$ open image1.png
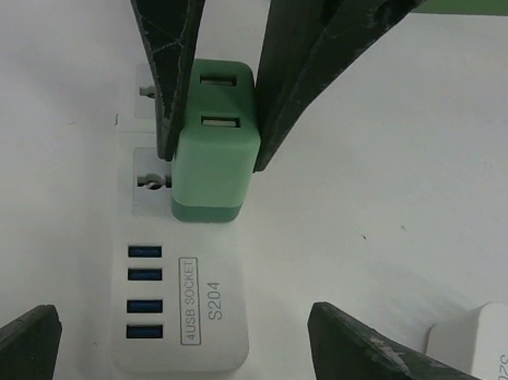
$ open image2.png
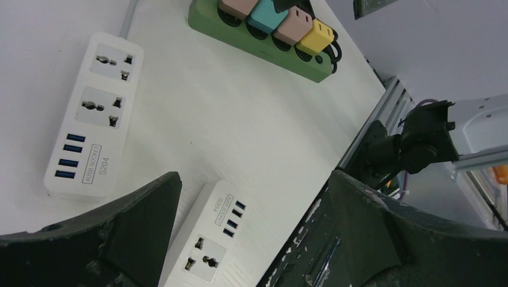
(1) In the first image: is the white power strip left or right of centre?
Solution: right
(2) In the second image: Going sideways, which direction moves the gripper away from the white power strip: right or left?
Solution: right
